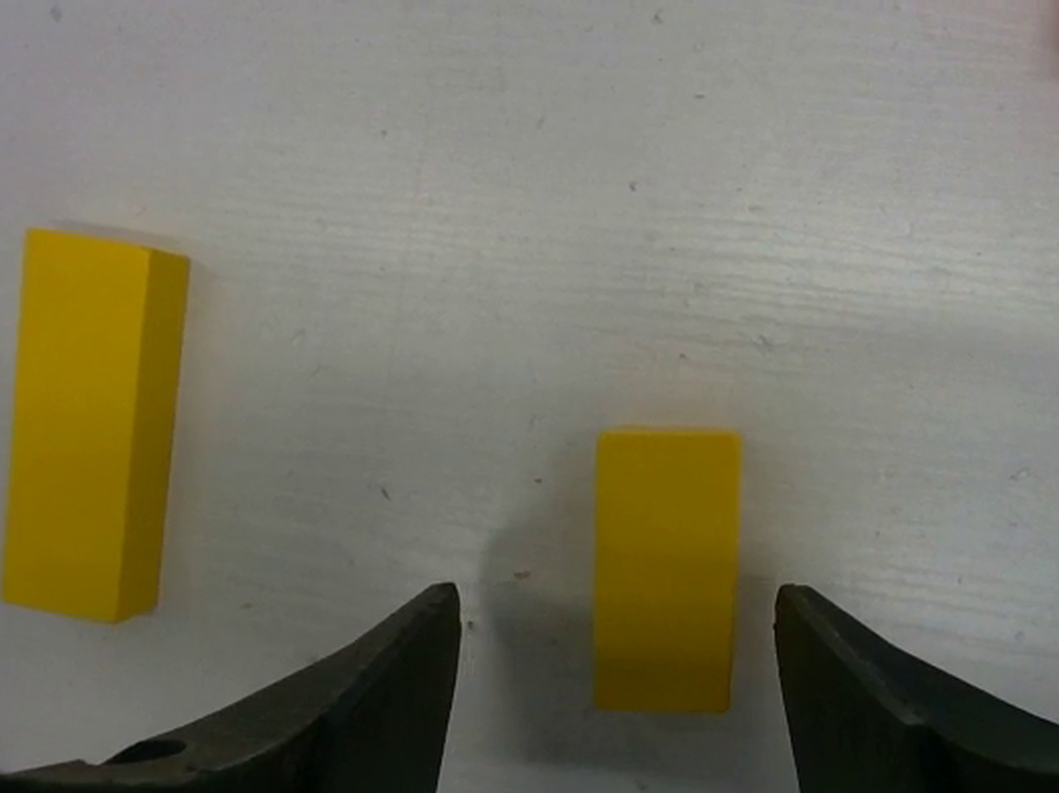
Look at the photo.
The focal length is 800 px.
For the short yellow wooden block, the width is 0.9 inches.
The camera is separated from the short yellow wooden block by 5.3 inches.
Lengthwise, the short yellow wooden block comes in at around 2.0 inches.
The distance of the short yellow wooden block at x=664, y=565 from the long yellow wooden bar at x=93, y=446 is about 4.4 inches.
